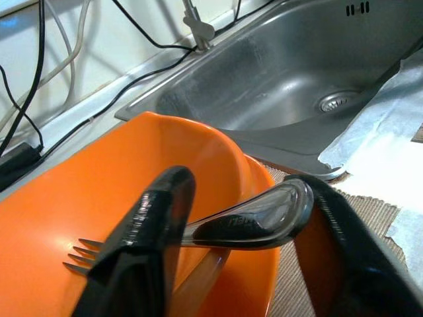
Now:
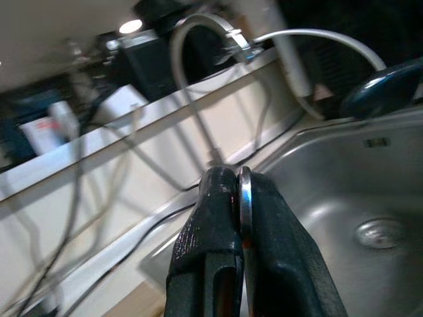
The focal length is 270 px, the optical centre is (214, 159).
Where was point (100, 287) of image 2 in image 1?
[80, 133]
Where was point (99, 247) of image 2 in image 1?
[75, 101]
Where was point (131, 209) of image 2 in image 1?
[105, 66]
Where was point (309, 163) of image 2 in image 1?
[287, 34]
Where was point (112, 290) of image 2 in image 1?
[91, 134]
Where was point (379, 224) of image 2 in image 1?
[341, 96]
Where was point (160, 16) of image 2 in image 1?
out of view
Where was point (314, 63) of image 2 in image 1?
out of view
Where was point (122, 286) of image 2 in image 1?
[101, 130]
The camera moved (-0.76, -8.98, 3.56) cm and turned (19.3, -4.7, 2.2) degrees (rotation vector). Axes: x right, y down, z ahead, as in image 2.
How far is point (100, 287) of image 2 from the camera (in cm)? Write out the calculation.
Match in image 1: (80, 133)
Lens distortion: small
Corrected for the turn = (80, 133) rotated by (-19.3, 4.7, -2.2) degrees = (104, 229)
Shift in y = 229 - 287 = -58 px
Pixels from centre = 229 - 159 = 70 px
Depth = (focal length * move down - pixels from centre * move ahead) / shift = (270 * (-8.98) - 70 * 3.56) / (-58) = (-2424.6 - 249.2) / (-58) = -2673.8 / (-58) = 46.1 cm
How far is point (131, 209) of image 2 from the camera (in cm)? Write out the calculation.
Match in image 1: (105, 66)
Lens distortion: small
Corrected for the turn = (105, 66) rotated by (-19.3, 4.7, -2.2) degrees = (133, 165)
Shift in y = 165 - 209 = -44 px
Pixels from centre = 165 - 159 = 6 px
Depth = (focal length * move down - pixels from centre * move ahead) / shift = (270 * (-8.98) - 6 * 3.56) / (-44) = (-2424.6 - 21.36) / (-44) = -2445.96 / (-44) = 55.6 cm
